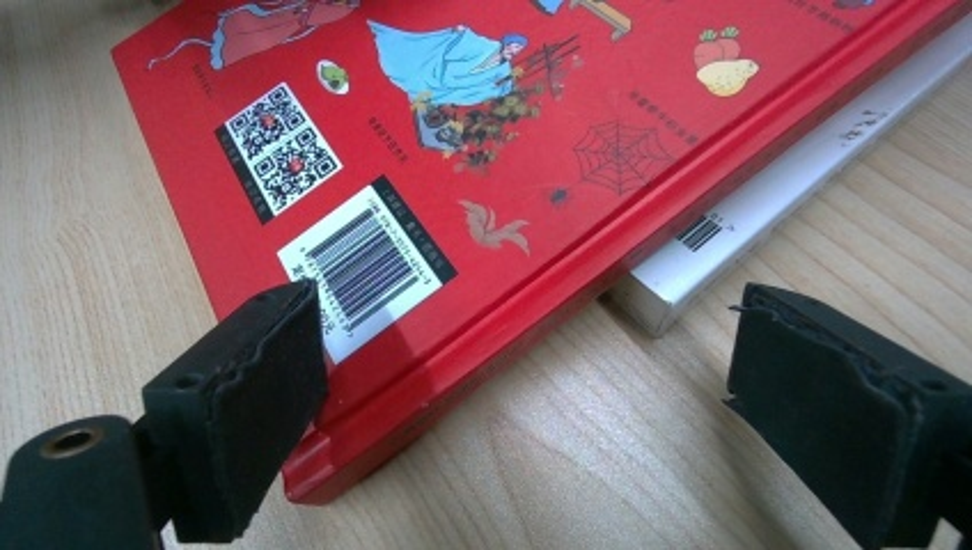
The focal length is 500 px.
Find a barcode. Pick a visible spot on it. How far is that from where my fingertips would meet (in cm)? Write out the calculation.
Where the fingertips would meet: at (523, 304), depth ≈ 11.2 cm
Barcode: at (365, 271), depth ≈ 9.5 cm
Forward = object depth − fingertip depth = 9.5 − 11.2 = -1.7 cm
Right of the fingertips ≈ -3.1 cm
Down from the fingertips ≈ -0.7 cm
Total distance = √(forward² + right² + down²) = √((-1.7)² + (-3.1)² + (-0.7)²) = 3.6 cm
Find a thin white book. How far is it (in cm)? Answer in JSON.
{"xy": [652, 292], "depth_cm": 10.7}
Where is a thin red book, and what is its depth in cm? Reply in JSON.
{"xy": [443, 154], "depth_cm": 10.2}
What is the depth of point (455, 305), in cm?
8.8
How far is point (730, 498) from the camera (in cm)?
10.1
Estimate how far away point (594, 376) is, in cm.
11.5
